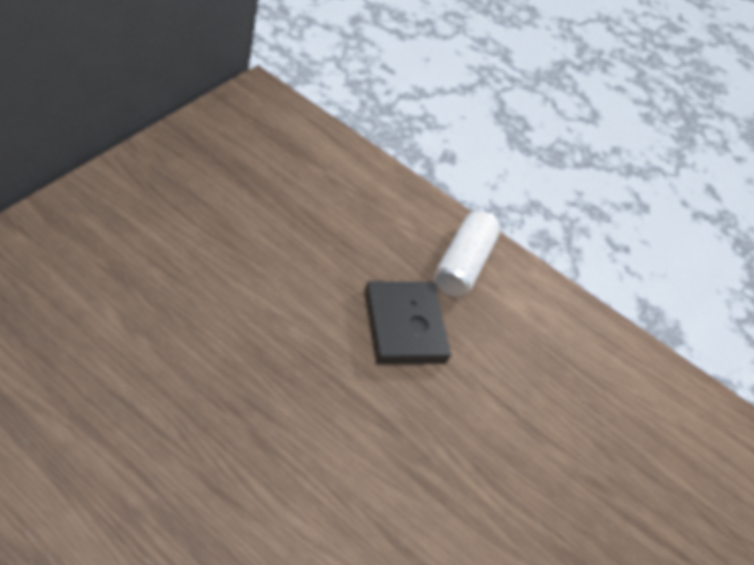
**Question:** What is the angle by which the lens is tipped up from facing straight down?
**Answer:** ~38 degrees.

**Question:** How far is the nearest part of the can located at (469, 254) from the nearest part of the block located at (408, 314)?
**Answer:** ~0.009 meters.

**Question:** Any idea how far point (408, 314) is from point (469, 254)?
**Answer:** ~0.127 meters.

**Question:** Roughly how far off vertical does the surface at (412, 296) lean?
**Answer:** ~90 degrees.

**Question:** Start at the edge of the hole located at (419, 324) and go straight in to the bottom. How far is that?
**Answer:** ~0.006 meters.

